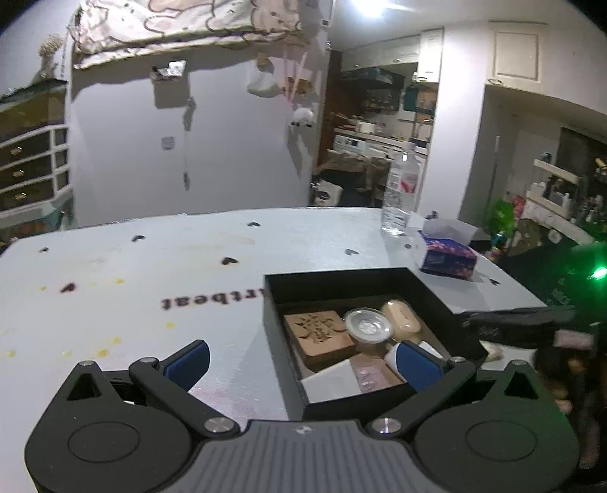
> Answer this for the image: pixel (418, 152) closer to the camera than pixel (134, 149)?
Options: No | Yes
No
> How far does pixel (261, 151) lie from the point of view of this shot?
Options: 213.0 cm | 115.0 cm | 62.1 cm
115.0 cm
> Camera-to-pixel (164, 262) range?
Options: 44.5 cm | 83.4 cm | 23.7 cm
44.5 cm
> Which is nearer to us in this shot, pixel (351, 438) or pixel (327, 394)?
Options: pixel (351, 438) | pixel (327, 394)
pixel (351, 438)
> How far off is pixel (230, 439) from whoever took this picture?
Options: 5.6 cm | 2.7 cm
5.6 cm
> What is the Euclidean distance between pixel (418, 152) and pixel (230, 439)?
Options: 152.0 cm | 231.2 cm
231.2 cm
